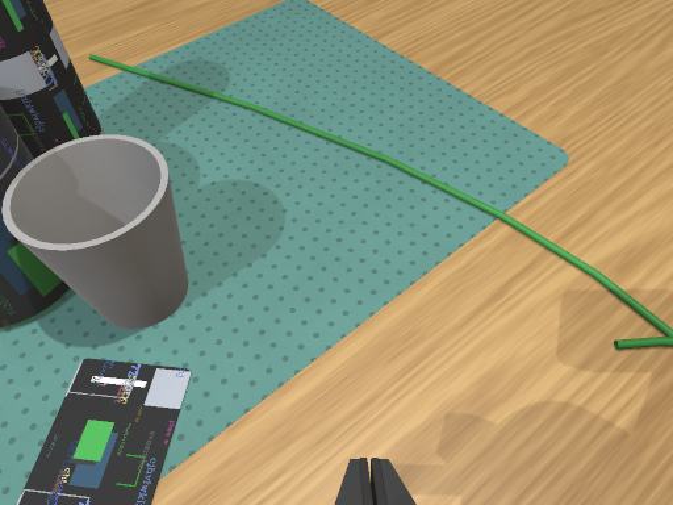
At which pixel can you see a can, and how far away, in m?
(40, 80), 0.271 m

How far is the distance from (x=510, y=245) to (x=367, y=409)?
122mm

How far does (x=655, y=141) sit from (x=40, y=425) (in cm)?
37.6

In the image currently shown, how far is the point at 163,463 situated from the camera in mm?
227

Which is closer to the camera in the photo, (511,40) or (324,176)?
(324,176)

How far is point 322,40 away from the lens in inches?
16.68

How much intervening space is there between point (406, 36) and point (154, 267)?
11.44 inches

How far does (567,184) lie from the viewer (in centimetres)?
32.0

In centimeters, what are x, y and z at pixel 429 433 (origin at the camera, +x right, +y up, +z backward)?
(4.0, -7.7, -23.2)

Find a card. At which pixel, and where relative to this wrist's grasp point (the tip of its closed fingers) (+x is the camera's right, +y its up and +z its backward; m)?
(108, 435), offset (-0.108, -0.014, -0.082)

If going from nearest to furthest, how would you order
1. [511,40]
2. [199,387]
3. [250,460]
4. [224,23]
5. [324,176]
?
1. [250,460]
2. [199,387]
3. [324,176]
4. [511,40]
5. [224,23]

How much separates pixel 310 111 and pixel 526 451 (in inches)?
9.81

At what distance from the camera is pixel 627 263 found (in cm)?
28.4

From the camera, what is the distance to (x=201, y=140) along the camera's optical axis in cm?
35.4

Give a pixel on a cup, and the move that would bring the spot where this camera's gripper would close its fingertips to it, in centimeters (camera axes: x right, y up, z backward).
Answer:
(97, 205), offset (-12.4, 8.7, -11.0)

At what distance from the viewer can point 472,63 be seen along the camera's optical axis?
399 millimetres

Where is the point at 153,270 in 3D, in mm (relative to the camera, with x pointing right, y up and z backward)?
(-80, -8, -236)

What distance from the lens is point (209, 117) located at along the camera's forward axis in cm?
36.8

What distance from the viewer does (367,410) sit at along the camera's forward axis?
9.41 inches

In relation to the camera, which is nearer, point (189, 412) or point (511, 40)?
point (189, 412)
